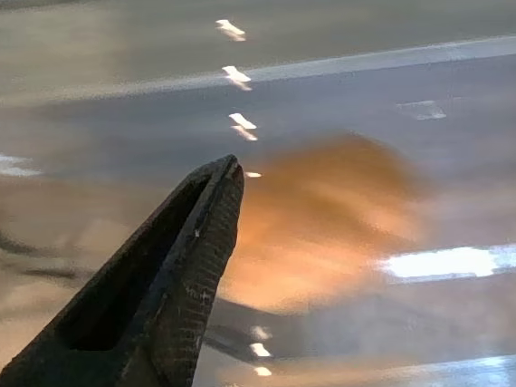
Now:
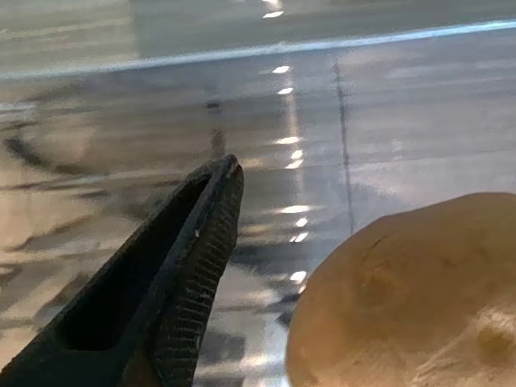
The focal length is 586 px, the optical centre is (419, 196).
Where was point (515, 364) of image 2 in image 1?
[359, 233]
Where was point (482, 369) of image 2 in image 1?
[337, 233]
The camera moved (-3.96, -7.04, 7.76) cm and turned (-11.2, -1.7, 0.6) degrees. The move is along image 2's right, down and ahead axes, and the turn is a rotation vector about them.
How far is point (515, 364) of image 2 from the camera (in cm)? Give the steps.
Same point in image 1: (359, 233)
Lens distortion: small
With the camera's turn undone = (359, 233) rotated by (11.2, 1.7, -0.6) degrees = (376, 119)
Shift in y = 119 - 364 = -245 px
Pixels from centre = 119 - 196 = -77 px
Depth = (focal length × move down - pixels from centre × move ahead) / shift = (586 × (-7.04) - (-77) × 7.76) / (-245) = (-4125.44 - (-597.52)) / (-245) = -3527.92 / (-245) = 14.4 cm
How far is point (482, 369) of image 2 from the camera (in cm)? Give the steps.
Same point in image 1: (337, 233)
Lens distortion: small
With the camera's turn undone = (337, 233) rotated by (11.2, 1.7, -0.6) degrees = (354, 119)
Shift in y = 119 - 369 = -250 px
Pixels from centre = 119 - 196 = -77 px
Depth = (focal length × move down - pixels from centre × move ahead) / shift = (586 × (-7.04) - (-77) × 7.76) / (-250) = (-4125.44 - (-597.52)) / (-250) = -3527.92 / (-250) = 14.1 cm
